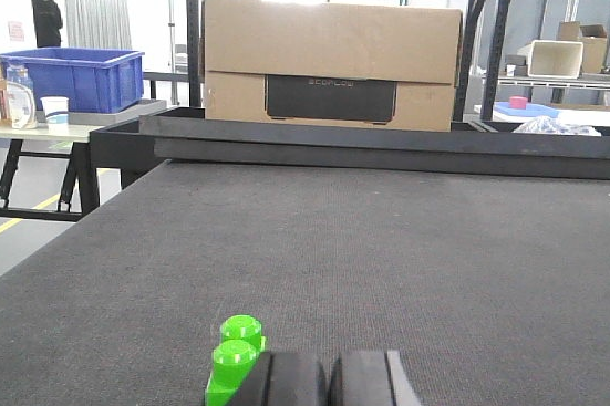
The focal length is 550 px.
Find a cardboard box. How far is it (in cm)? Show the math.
Position in the image: (331, 58)
Opposite edges: (202, 58), (457, 71)
Apparent size = sqrt((457 - 202)^2 + (71 - 58)^2) = 255 px
Real size: about 45.7 cm
Depth = focal length * real size / apparent size = 550 * 45.7 / 255 = 98.6 cm
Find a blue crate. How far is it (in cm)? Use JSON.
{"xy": [71, 77], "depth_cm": 147.0}
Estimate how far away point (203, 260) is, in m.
0.59
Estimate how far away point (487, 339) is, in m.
0.46
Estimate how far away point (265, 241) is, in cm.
64.6
